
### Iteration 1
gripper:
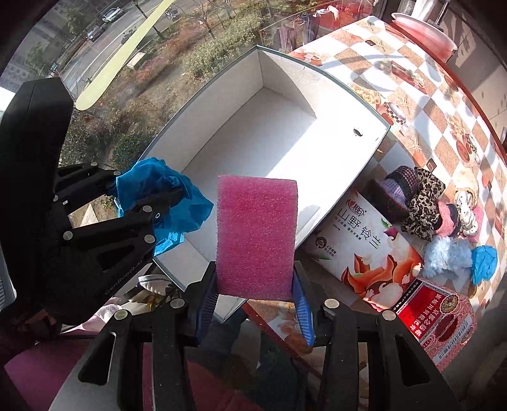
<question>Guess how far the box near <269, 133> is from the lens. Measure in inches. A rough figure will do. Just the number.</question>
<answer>11</answer>
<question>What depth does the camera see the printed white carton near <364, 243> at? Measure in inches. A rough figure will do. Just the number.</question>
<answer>8</answer>
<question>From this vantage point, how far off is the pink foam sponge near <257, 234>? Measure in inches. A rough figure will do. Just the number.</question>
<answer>4</answer>

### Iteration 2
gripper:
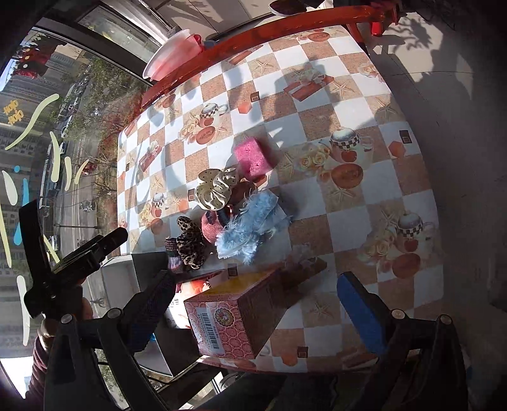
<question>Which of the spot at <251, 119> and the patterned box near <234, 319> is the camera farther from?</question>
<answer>spot at <251, 119></answer>
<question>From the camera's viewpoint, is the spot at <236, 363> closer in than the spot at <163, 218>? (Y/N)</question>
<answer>Y.</answer>
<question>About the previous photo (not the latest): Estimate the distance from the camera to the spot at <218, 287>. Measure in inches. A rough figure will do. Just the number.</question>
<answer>4</answer>
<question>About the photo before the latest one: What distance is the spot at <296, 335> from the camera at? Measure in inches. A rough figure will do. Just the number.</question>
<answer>10</answer>
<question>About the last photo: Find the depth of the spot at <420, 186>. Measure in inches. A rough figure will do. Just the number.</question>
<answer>9</answer>
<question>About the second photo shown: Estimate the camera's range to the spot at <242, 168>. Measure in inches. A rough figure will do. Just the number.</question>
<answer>13</answer>
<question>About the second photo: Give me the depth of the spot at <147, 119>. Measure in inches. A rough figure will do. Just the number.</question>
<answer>19</answer>
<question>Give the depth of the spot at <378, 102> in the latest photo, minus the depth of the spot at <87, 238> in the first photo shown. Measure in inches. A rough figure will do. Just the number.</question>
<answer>7</answer>
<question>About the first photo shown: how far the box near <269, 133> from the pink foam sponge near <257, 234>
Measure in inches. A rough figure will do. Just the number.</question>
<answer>9</answer>
